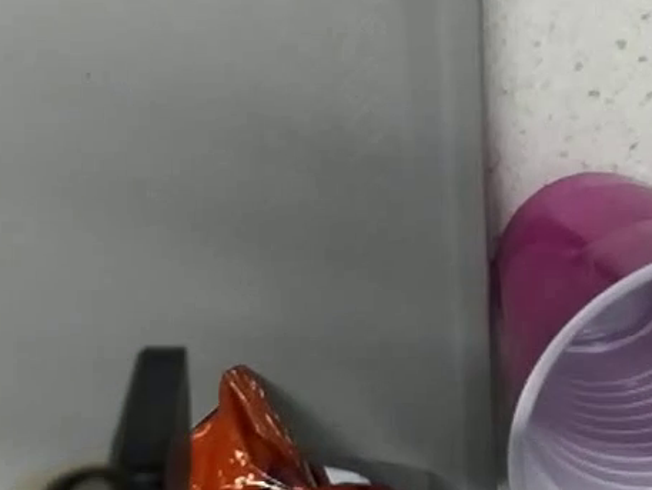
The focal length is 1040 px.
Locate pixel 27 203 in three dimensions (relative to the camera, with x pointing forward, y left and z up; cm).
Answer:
(31.6, 9.2, 1.3)

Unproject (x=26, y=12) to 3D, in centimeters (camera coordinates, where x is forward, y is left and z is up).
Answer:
(29.8, 8.7, 6.7)

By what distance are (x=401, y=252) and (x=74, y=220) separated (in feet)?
0.33

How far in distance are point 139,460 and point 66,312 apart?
0.700ft

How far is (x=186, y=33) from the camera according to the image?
11.84 inches

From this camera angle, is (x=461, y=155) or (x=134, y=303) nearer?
(x=461, y=155)

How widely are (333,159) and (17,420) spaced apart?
136 mm

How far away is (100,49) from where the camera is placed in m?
0.30

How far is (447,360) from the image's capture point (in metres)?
0.33

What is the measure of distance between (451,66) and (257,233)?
7.8 centimetres

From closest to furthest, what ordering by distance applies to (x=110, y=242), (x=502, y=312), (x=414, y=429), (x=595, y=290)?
1. (x=595, y=290)
2. (x=502, y=312)
3. (x=110, y=242)
4. (x=414, y=429)

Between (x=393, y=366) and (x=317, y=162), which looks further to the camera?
(x=393, y=366)

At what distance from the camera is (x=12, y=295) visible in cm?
32.5

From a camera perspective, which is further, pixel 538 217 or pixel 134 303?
pixel 134 303

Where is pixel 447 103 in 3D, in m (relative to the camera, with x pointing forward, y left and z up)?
(0.295, -0.034, 0.039)

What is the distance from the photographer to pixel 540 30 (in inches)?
12.04

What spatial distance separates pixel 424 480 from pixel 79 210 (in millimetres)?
143

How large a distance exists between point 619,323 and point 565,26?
0.09m

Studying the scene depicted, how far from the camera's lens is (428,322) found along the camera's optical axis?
12.92 inches

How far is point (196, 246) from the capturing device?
0.32m

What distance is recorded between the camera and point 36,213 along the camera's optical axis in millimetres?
317

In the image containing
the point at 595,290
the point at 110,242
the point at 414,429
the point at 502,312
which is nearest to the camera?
the point at 595,290

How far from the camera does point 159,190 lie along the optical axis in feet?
1.03
